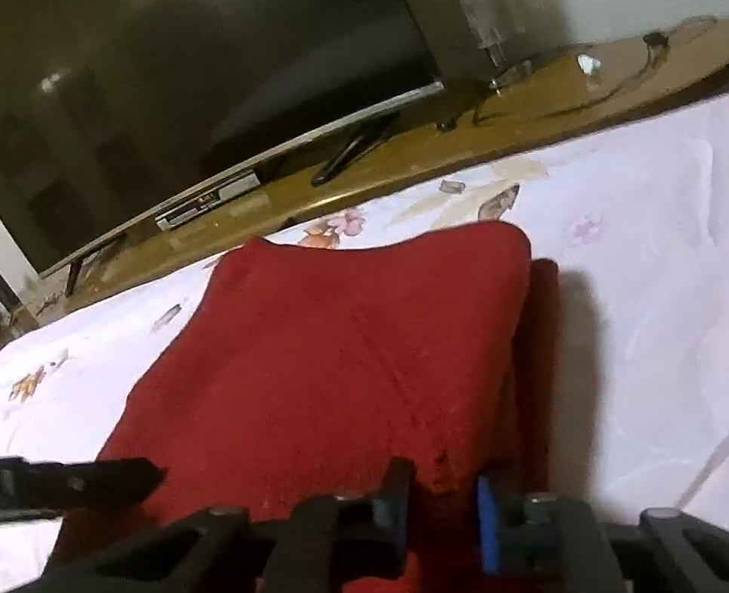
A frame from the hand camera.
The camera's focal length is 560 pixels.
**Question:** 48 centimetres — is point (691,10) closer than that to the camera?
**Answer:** No.

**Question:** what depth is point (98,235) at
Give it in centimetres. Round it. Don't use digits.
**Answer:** One hundred nineteen centimetres.

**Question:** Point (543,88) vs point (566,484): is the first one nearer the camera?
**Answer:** No.

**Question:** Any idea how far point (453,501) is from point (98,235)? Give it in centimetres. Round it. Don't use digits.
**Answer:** One hundred twenty-six centimetres.

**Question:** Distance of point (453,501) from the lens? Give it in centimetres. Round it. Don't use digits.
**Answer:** Thirteen centimetres.

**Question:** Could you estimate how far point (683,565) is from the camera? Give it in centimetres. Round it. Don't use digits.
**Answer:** Six centimetres.

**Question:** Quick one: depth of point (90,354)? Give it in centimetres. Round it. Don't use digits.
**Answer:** Fifty-two centimetres.

